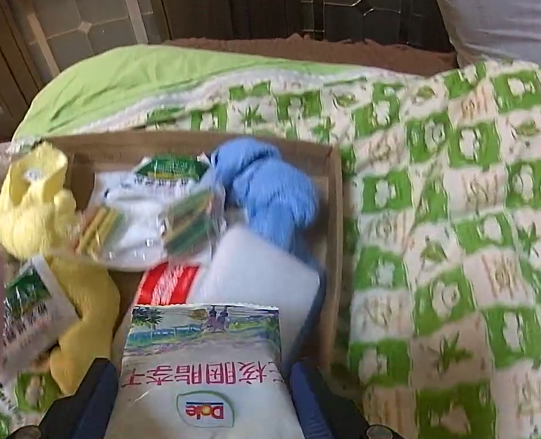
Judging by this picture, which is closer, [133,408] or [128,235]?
[133,408]

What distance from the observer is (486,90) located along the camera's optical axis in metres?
0.239

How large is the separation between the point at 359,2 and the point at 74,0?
866mm

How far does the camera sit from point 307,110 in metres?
0.388

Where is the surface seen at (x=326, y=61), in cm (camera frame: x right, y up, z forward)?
(10.4, 27.1, 56.8)

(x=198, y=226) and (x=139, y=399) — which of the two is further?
(x=198, y=226)

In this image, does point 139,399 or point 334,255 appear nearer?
point 139,399

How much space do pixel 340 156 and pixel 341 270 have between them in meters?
0.125

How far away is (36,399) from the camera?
0.200 metres

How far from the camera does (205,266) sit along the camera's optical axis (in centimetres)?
24.6

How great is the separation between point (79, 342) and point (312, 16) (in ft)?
3.409

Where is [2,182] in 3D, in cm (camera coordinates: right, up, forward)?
(-23.6, 4.3, 25.4)

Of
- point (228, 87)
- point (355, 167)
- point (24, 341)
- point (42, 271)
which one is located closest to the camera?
point (24, 341)

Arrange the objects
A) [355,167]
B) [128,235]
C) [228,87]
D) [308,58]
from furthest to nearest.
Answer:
1. [308,58]
2. [228,87]
3. [355,167]
4. [128,235]

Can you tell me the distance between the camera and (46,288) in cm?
20.6

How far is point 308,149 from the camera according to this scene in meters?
0.347

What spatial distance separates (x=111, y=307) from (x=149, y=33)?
1046mm

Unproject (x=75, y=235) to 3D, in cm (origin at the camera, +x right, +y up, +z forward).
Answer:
(-14.5, -0.9, 23.9)

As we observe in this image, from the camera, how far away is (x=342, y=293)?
287mm

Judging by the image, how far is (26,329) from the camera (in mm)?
191

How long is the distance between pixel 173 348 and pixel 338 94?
1.139ft

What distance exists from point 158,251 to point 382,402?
188 mm

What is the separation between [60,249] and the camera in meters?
0.227
